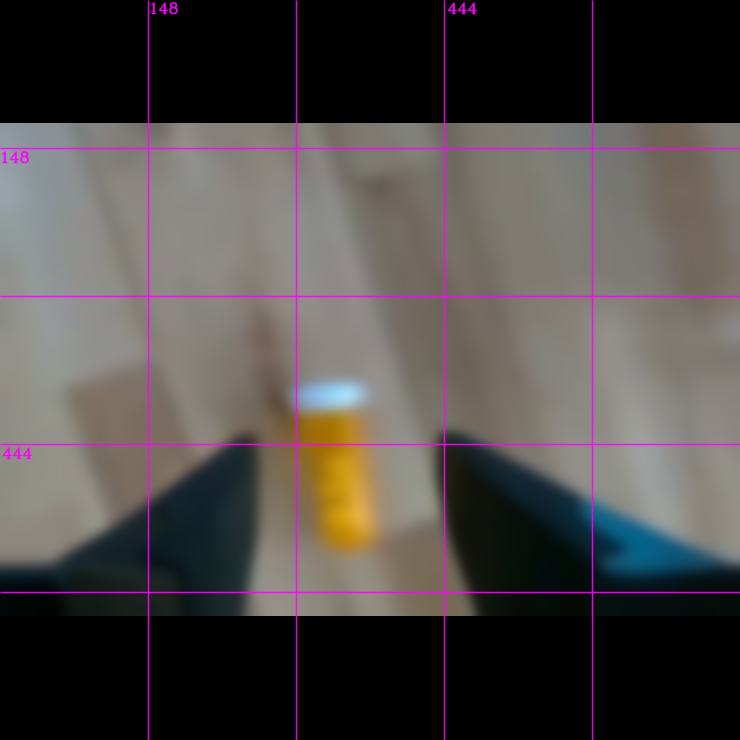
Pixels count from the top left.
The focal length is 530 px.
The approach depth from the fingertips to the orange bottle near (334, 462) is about eighty-nine millimetres.
